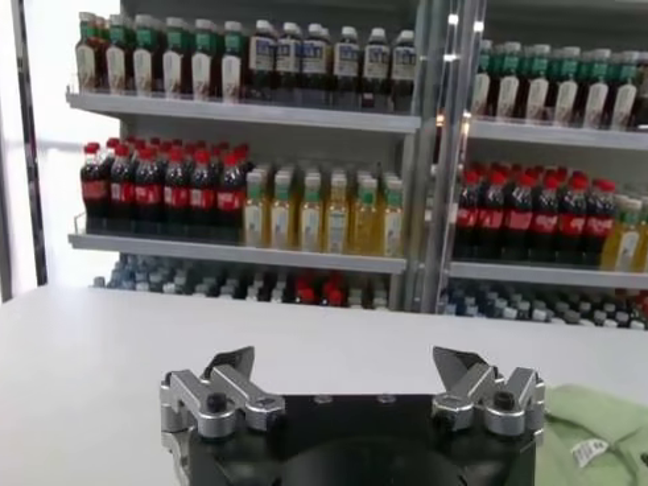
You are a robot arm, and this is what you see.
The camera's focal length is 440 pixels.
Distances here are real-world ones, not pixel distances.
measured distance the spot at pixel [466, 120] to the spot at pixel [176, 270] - 91.6 centimetres
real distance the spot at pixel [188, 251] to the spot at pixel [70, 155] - 96.2 centimetres
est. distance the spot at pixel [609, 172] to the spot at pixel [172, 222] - 139.5 centimetres
